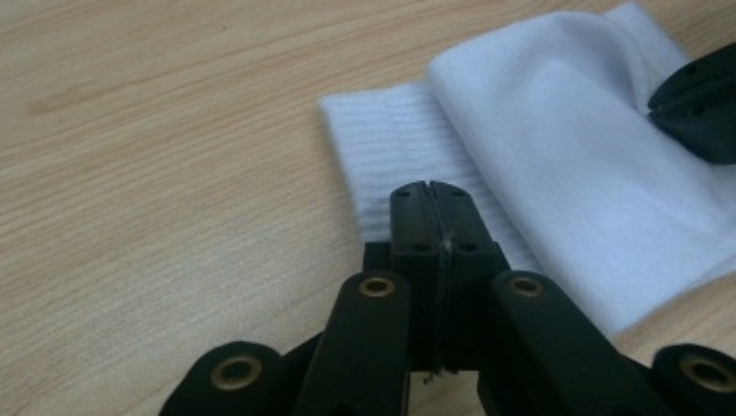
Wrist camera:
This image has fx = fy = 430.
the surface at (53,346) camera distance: 0.109 metres
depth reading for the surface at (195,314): 0.110 metres
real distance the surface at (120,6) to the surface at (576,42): 0.160 metres
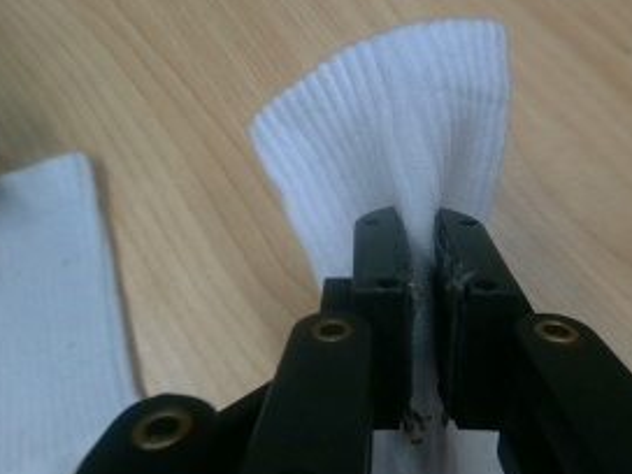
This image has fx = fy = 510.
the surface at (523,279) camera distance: 0.165 metres
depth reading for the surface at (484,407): 0.075 metres
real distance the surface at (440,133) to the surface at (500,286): 0.036 metres
